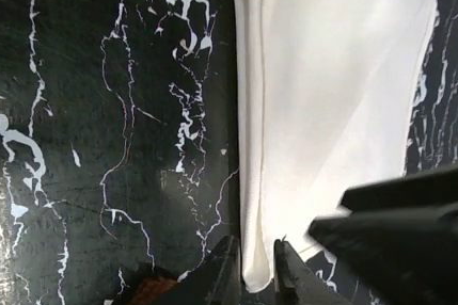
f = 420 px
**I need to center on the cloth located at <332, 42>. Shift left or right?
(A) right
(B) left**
A

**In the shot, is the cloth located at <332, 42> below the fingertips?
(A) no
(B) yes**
A

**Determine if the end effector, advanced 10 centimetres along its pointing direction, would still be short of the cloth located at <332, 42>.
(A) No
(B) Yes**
B

